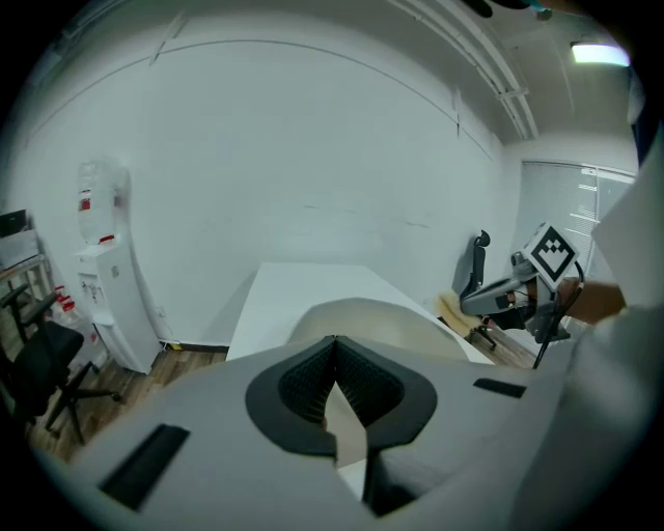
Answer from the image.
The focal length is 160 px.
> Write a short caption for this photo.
A gripper's wide-angle view of a white table in an office-like room.
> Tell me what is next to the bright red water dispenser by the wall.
The water dispenser is white, not red, and a black chair is near it.
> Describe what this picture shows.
A fisheye view from a gripper shows its dark jaws in front of a white table, with a white wall behind, a water dispenser and black chair on the left, and a robotic-looking device bearing a black-and-white square marker on the right.
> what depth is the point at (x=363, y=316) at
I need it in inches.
About 14.1 inches.
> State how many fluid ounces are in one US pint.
16 fluid ounces
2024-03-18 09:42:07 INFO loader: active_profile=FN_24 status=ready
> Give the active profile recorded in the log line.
The active profile is FN_24.
